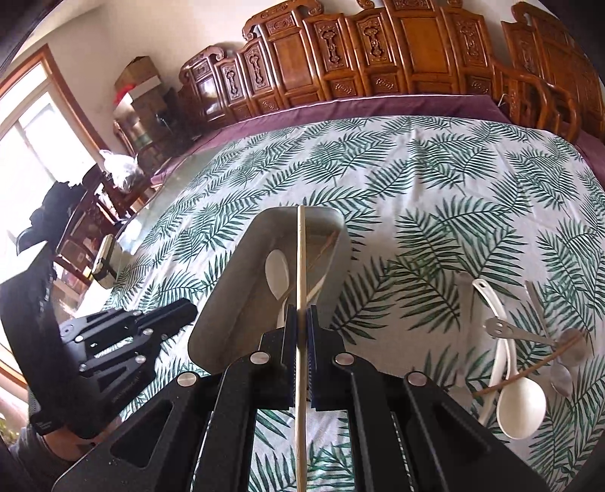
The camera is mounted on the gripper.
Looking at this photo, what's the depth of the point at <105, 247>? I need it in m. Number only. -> 0.477
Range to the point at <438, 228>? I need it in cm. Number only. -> 24.8
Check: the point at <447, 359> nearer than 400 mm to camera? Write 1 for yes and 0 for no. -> 1
